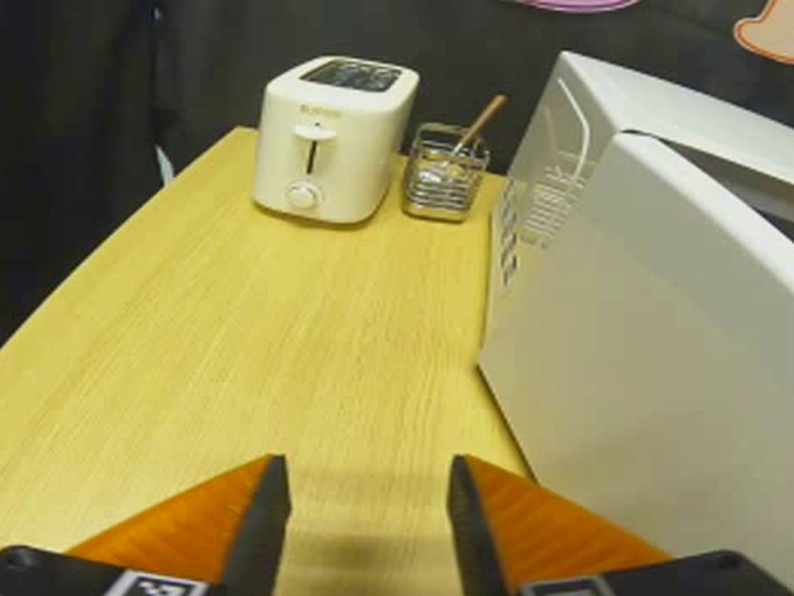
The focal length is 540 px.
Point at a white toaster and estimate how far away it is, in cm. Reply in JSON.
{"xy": [335, 103], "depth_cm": 43.7}
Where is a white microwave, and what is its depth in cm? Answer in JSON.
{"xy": [729, 415], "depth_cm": 16.7}
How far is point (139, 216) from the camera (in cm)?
48.4
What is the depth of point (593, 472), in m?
0.248
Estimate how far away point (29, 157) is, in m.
0.494
